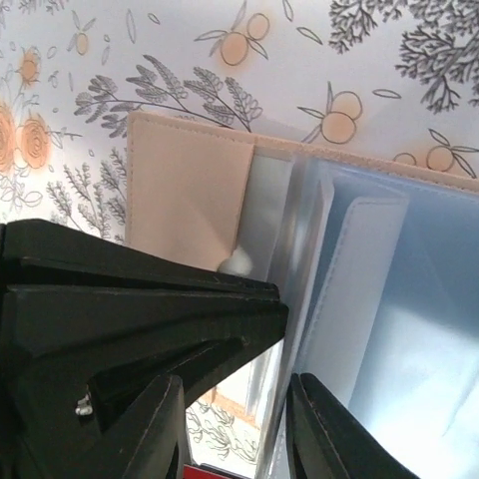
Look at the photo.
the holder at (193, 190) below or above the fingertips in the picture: above
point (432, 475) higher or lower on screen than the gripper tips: lower
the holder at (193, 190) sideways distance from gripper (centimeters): 1.9 to the left
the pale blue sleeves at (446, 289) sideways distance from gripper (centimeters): 5.3 to the right
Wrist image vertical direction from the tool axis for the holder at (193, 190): up
